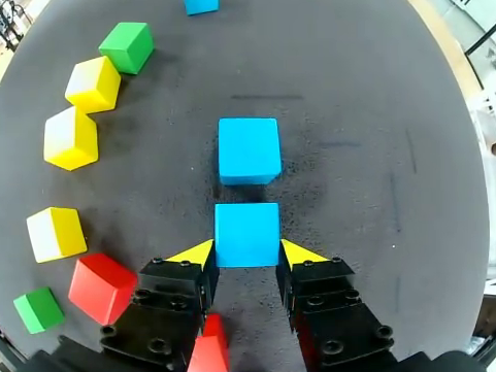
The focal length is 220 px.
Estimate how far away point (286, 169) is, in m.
0.136
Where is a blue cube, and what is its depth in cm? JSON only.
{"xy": [246, 230], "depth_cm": 9.5}
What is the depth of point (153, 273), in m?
0.067
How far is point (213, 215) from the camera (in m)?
0.124
